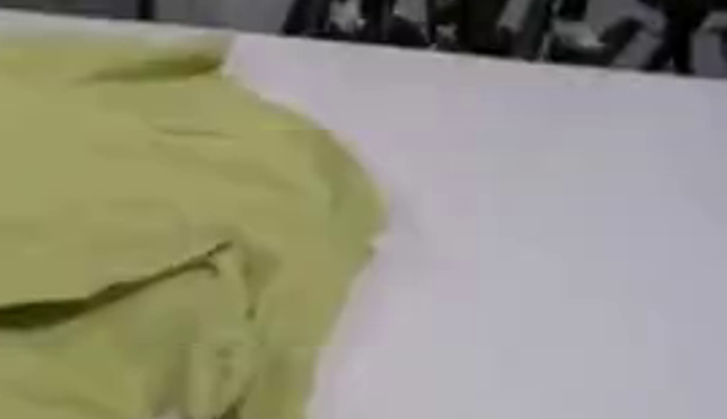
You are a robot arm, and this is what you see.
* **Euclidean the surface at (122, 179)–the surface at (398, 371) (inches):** 6
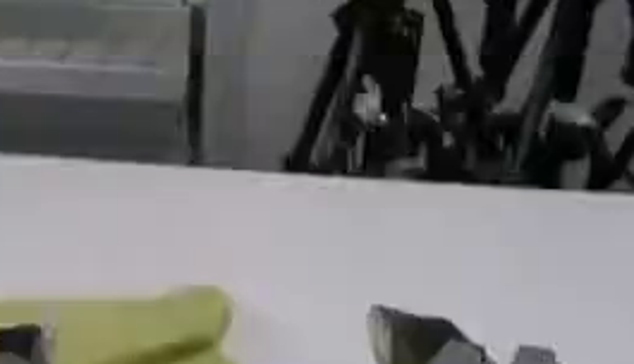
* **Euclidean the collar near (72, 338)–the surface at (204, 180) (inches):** 8
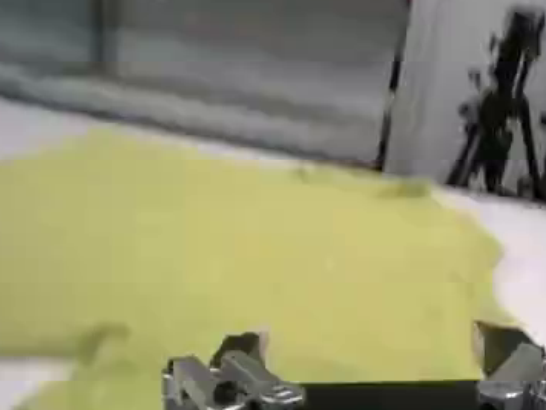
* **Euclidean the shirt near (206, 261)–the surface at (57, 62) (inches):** 57
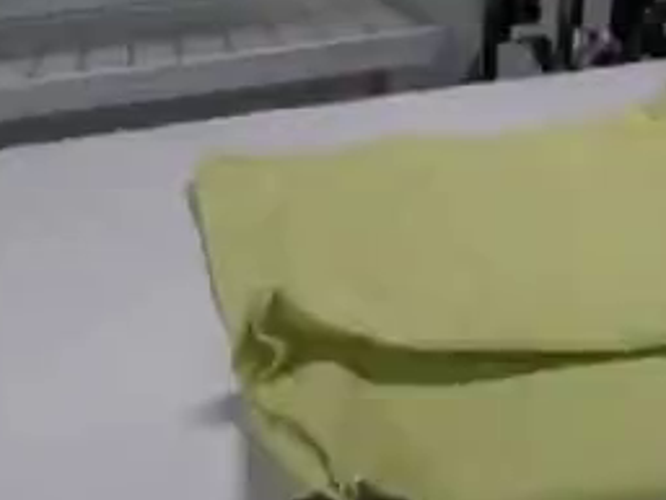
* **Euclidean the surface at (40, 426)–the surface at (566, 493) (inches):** 6
